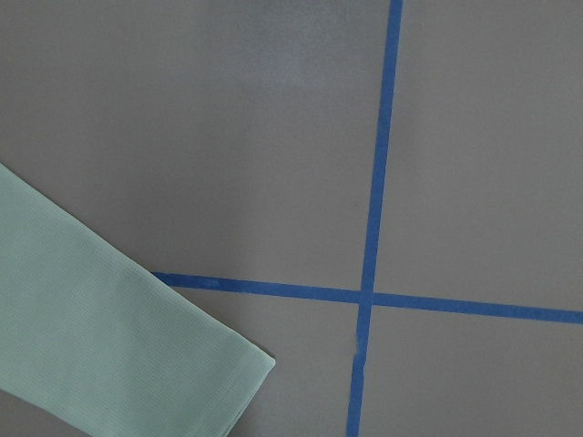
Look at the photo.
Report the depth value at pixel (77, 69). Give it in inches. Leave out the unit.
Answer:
12.8
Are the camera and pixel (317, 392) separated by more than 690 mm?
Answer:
No
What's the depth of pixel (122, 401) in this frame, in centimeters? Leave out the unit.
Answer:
32.3
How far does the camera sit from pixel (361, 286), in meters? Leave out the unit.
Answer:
0.330
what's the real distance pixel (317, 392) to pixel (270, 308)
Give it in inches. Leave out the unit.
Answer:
3.0
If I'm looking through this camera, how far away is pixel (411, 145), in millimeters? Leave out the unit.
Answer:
332
